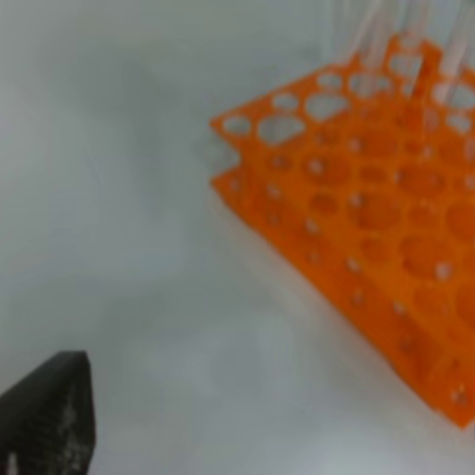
| the rack at <416, 228> L/R of the jaws | Right. |
| the rack at <416, 228> along-axis offset from the gripper tips | 7.6 inches. |
